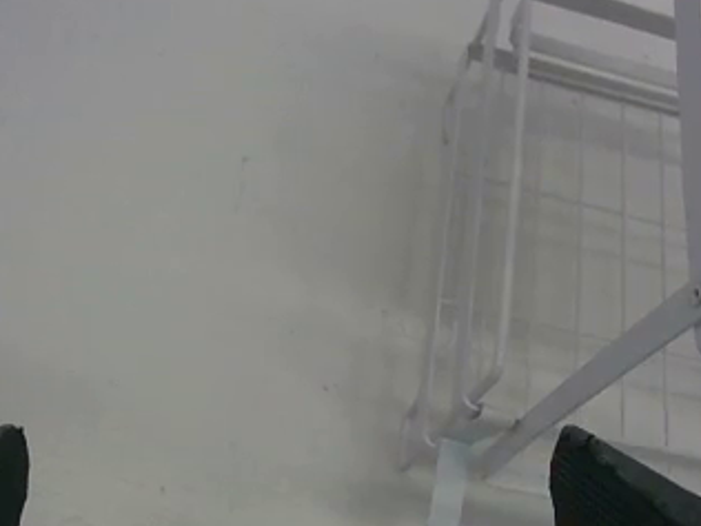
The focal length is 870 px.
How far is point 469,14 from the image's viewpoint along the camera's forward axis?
624 millimetres

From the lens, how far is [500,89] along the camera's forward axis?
22.89 inches

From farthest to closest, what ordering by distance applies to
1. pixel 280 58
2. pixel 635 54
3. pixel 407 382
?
pixel 635 54
pixel 280 58
pixel 407 382

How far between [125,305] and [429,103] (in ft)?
0.793

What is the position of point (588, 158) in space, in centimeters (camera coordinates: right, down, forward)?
(15.5, -6.7, 57.7)

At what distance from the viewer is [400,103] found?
0.571 m

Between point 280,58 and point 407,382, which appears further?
point 280,58

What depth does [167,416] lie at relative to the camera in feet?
1.426

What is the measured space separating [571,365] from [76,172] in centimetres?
30.4

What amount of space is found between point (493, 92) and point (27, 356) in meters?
0.337

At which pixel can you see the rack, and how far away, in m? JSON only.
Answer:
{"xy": [580, 251], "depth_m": 0.540}

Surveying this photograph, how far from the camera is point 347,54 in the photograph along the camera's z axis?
58.2 centimetres

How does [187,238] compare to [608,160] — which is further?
[608,160]

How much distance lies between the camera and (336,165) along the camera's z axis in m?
0.537

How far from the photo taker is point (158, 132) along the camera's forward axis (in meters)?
0.521

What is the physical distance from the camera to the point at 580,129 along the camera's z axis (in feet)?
1.930

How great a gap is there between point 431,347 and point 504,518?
0.327 feet

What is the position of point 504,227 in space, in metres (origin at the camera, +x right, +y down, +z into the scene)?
(0.094, -0.021, 0.535)
